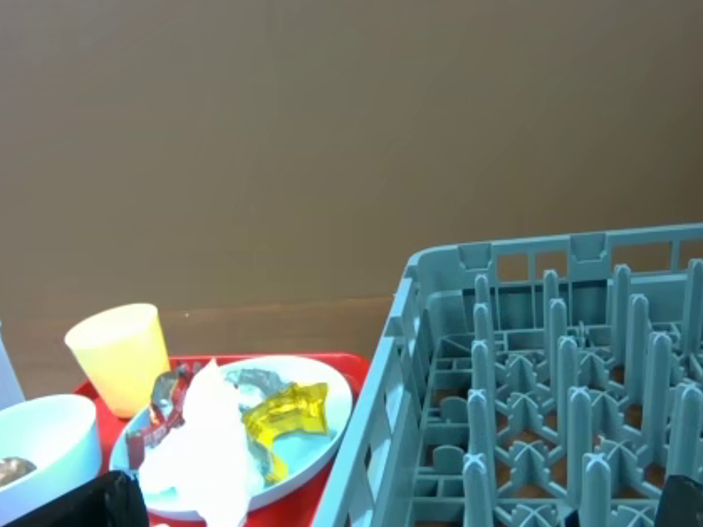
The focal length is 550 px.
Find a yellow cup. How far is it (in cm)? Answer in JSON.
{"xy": [116, 343], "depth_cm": 44.0}
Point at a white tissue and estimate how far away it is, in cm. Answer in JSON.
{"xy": [202, 464], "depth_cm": 33.8}
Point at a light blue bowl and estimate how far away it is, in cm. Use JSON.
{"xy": [41, 430], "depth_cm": 42.6}
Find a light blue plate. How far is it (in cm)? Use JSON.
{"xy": [306, 450], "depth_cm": 38.6}
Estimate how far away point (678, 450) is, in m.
0.29
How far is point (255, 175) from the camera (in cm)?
62.4
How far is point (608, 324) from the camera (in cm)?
46.2
